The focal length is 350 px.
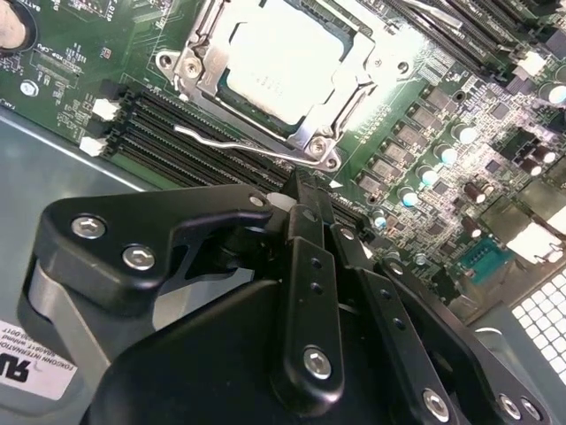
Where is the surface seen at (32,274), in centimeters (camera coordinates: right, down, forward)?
(-5.2, 1.3, 7.2)

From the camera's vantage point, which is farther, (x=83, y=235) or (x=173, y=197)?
(x=173, y=197)

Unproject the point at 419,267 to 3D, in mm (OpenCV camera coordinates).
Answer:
(86, 35, 217)

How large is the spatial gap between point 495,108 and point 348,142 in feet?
0.237

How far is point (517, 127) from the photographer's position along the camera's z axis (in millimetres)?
172

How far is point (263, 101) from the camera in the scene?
162 millimetres

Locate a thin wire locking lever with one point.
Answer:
(234, 144)

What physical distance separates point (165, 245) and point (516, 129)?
17.8 centimetres

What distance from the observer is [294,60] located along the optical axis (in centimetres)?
15.3

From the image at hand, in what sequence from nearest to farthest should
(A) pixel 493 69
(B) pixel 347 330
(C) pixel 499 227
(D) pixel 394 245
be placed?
(B) pixel 347 330 → (A) pixel 493 69 → (C) pixel 499 227 → (D) pixel 394 245

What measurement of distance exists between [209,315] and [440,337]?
66 millimetres

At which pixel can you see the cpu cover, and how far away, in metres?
[364, 79], 0.161 metres

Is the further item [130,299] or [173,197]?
[173,197]

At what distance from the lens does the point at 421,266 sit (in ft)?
0.709

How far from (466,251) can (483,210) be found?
2.8 centimetres

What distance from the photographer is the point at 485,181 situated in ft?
0.616

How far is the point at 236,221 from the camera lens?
0.102 meters

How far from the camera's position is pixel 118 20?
0.505 feet

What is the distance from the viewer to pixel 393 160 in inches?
7.15
